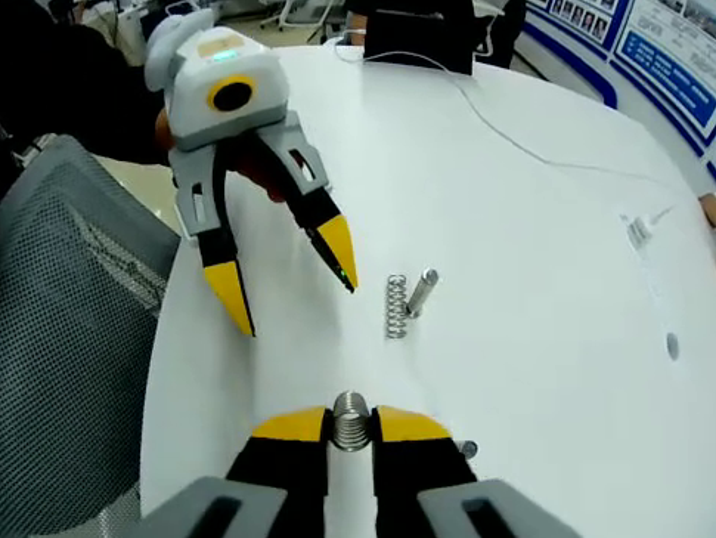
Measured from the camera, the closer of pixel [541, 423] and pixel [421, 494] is pixel [421, 494].
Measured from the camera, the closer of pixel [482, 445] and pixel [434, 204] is pixel [482, 445].
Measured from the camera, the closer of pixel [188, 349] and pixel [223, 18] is pixel [188, 349].
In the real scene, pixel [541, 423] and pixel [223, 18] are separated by 456 centimetres, point to point.
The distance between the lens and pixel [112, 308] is 21 centimetres.
